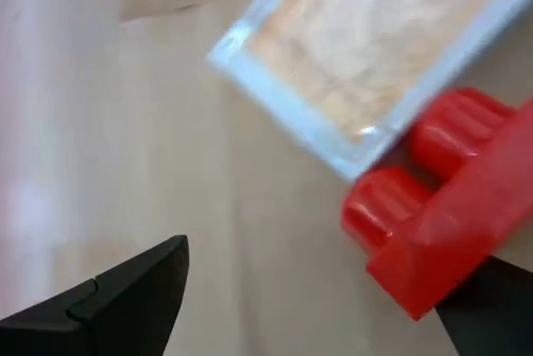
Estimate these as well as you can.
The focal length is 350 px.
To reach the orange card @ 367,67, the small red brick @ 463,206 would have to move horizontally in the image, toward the left.
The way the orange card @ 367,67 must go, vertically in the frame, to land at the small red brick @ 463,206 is down.
